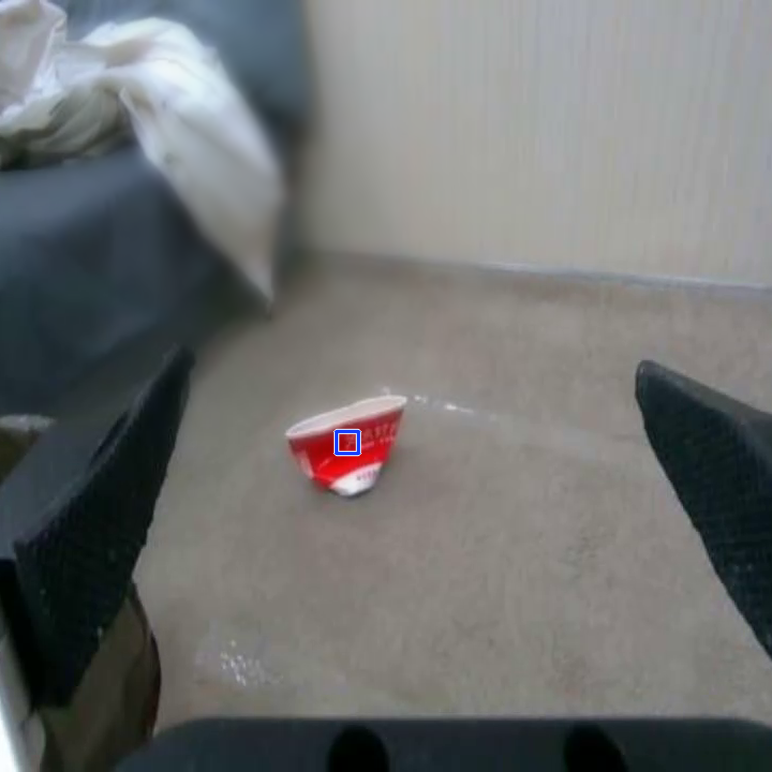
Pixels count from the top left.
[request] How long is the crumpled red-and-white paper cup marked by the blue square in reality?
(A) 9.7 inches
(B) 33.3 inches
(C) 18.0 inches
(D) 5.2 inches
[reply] (D)
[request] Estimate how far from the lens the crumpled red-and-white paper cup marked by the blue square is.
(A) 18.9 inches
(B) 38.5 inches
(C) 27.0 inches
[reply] (C)
